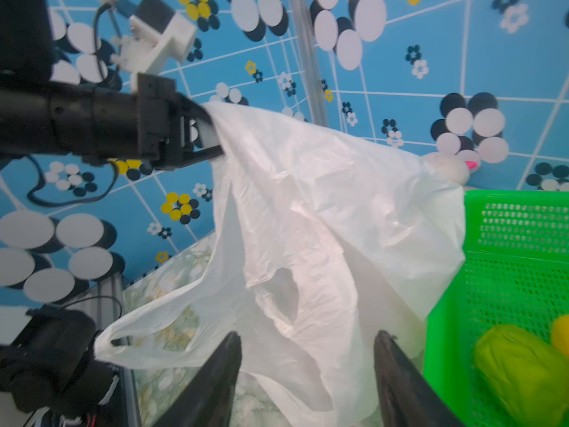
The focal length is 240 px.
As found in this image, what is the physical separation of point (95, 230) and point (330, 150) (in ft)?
2.019

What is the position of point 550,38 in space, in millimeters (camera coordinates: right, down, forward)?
(430, -266, 338)

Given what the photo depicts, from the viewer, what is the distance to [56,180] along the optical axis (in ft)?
1.772

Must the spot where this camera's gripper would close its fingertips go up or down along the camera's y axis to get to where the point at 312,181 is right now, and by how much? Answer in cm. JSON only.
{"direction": "up", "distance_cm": 7.6}

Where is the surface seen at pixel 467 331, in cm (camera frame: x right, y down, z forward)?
(24.2, 14.5, 29.6)

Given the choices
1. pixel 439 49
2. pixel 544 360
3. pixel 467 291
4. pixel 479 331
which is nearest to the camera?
pixel 544 360

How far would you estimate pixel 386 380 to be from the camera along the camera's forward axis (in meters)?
0.077

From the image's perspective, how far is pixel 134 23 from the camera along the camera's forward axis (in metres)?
0.224

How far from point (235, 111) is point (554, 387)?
0.382 m

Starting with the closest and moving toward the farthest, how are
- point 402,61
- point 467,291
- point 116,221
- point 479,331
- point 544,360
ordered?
point 544,360 < point 479,331 < point 467,291 < point 402,61 < point 116,221

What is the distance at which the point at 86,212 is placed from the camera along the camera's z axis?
0.583 m

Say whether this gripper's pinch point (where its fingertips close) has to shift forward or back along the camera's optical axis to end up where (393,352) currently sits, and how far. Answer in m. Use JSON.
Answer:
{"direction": "back", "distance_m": 0.018}

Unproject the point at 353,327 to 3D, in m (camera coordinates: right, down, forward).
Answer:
(0.059, 0.088, 0.196)

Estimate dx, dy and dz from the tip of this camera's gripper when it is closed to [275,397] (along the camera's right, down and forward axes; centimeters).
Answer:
(-1.8, 16.1, 20.2)

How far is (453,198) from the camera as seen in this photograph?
0.262 m

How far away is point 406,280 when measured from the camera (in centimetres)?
21.5

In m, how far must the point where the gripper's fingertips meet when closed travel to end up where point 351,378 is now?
0.134

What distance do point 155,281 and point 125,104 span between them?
1.524 ft

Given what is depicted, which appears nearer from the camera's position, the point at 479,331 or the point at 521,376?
the point at 521,376

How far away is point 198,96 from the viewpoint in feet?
2.054

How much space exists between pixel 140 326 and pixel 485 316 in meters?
0.419

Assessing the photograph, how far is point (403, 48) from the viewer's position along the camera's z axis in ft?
1.720

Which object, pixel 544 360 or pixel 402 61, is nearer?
pixel 544 360

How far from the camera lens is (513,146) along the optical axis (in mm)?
440

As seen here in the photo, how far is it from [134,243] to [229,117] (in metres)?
0.553

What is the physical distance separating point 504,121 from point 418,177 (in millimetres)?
388
